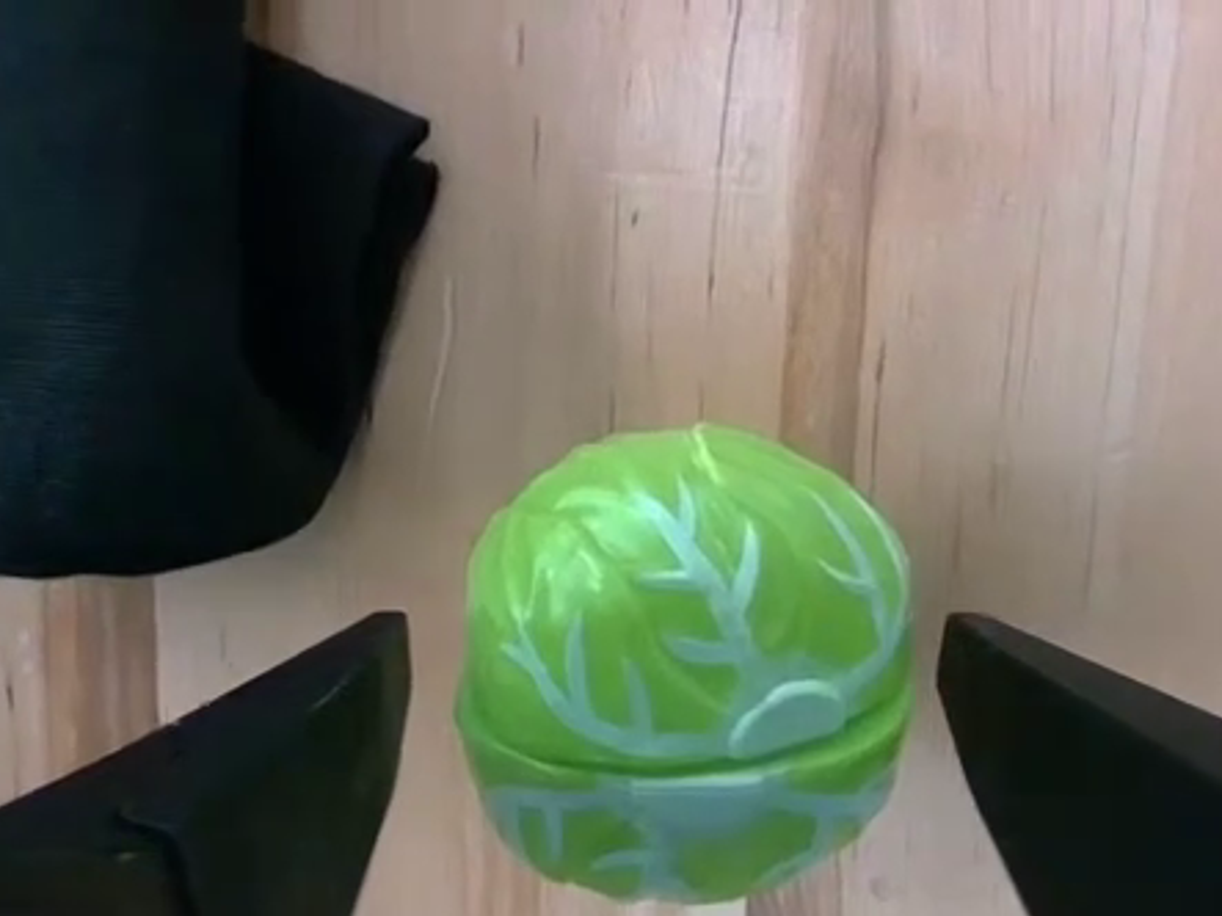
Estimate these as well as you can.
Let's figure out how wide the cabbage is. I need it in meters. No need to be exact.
around 0.04 m
